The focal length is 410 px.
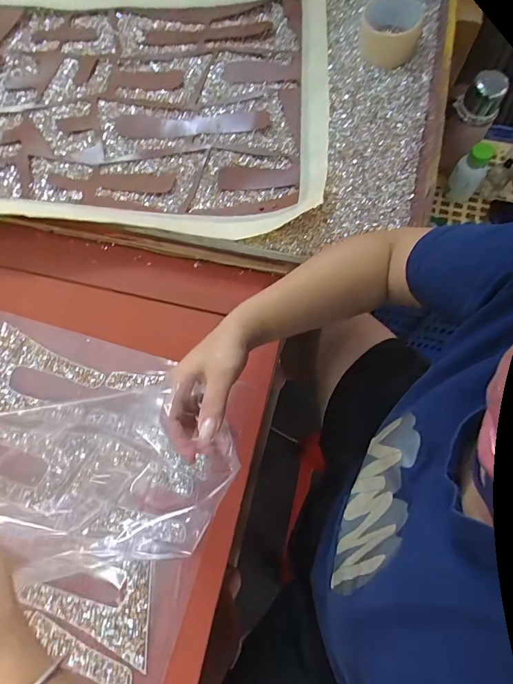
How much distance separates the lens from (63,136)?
638mm

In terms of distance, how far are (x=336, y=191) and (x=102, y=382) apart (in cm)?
40.5

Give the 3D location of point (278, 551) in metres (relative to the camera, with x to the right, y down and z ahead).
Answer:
(0.060, 0.574, 1.134)

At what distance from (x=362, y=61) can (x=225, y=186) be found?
28.5 cm

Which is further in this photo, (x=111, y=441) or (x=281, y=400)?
(x=281, y=400)

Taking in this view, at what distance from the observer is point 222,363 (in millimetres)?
355

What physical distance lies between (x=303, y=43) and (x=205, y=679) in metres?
0.927

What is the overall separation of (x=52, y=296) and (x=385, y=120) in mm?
536

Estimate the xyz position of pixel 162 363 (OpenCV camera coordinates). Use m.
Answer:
(-0.121, 0.027, 0.531)

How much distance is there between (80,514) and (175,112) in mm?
573

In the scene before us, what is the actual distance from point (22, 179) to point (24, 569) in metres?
0.519

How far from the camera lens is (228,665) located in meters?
0.562

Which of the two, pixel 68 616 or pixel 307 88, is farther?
pixel 307 88

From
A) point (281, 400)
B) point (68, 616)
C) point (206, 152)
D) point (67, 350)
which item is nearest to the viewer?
point (68, 616)

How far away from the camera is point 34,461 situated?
49.5 centimetres

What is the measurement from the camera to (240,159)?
0.604m

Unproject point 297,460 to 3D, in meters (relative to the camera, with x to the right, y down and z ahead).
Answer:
(0.117, 0.340, 1.182)

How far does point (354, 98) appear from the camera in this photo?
0.609 metres

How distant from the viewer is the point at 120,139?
62.2 centimetres

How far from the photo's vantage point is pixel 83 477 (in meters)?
0.488

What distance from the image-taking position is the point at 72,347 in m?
0.537

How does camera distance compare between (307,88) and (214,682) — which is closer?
(214,682)

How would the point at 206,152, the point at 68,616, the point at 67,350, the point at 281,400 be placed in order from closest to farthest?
the point at 68,616 → the point at 67,350 → the point at 206,152 → the point at 281,400
